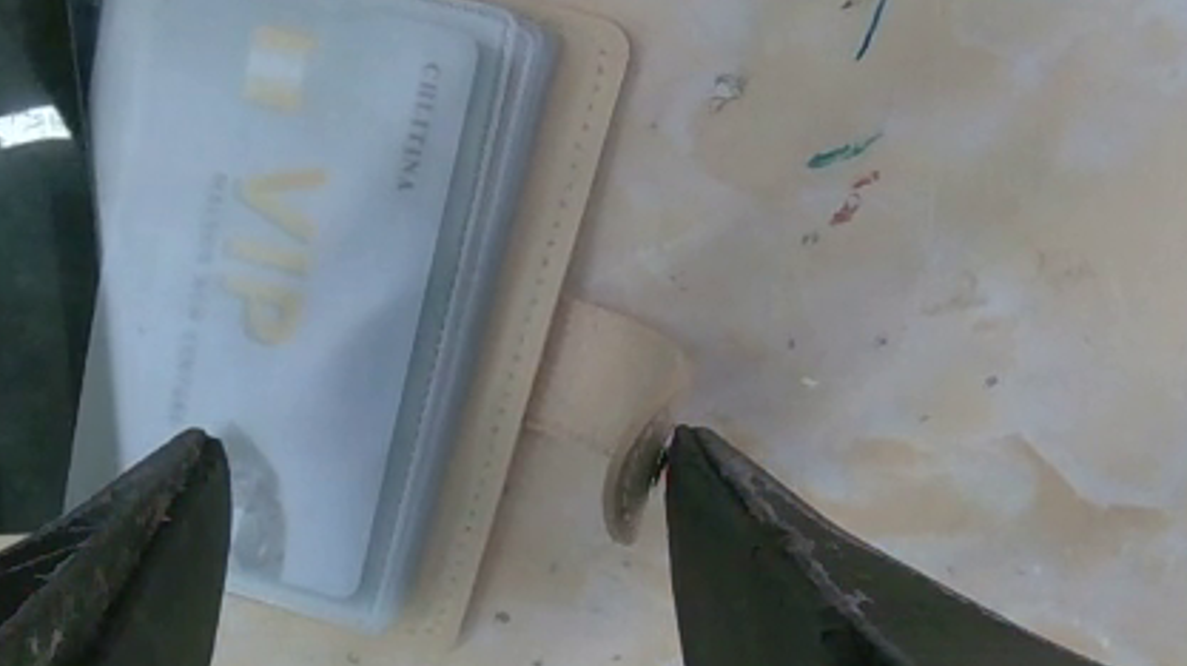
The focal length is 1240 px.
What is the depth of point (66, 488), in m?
0.19
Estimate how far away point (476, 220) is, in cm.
17.4
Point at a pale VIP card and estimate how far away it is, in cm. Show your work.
Pixel: (280, 98)
Edges: (103, 240), (420, 309)
Span in the image = sqrt((420 - 103)^2 + (309 - 240)^2) = 324 px
Real span ≈ 4.8 cm
Depth = focal length * real span / span in the image = 1240 * 4.8 / 324 = 18.4 cm
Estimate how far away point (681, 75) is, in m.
0.18
